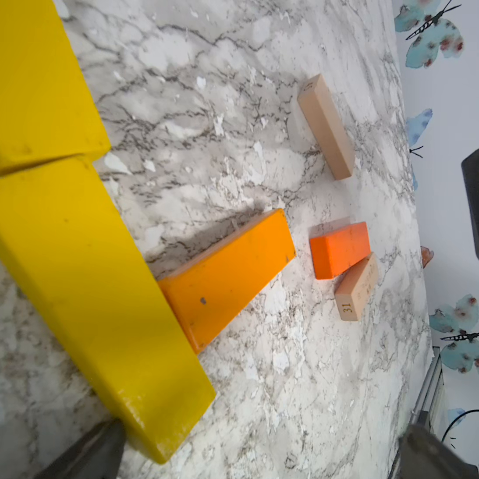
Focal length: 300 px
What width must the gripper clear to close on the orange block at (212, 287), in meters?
Just about 0.031 m.
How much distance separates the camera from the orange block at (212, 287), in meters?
That's 0.124 m.
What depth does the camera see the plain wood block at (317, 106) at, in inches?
Maybe 8.8 in.
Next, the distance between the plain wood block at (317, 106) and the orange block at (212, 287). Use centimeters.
17.0 cm or so.
